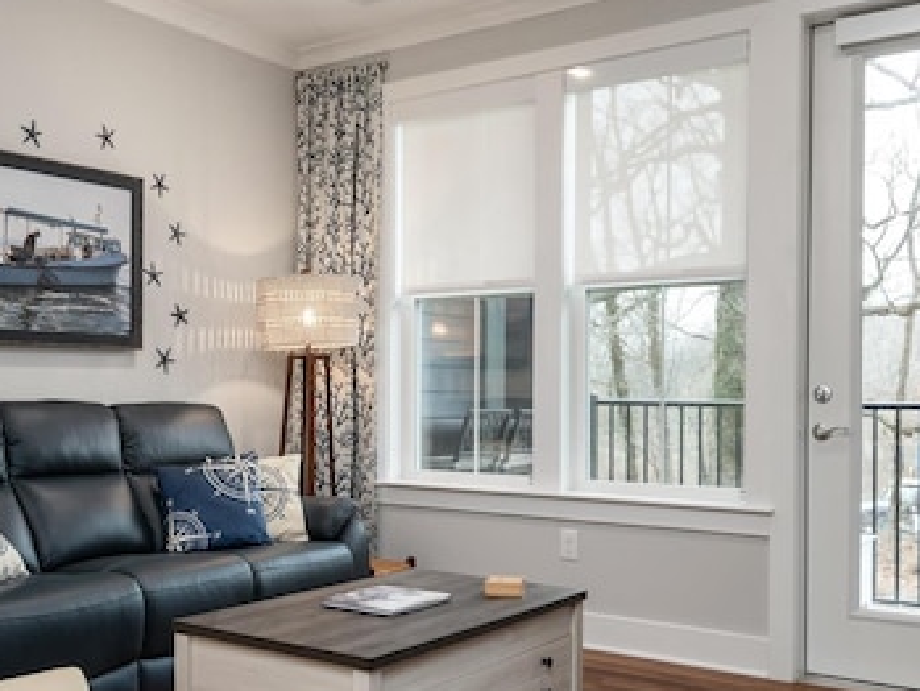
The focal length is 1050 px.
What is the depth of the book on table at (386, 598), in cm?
313.7
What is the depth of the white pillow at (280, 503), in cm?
429.3
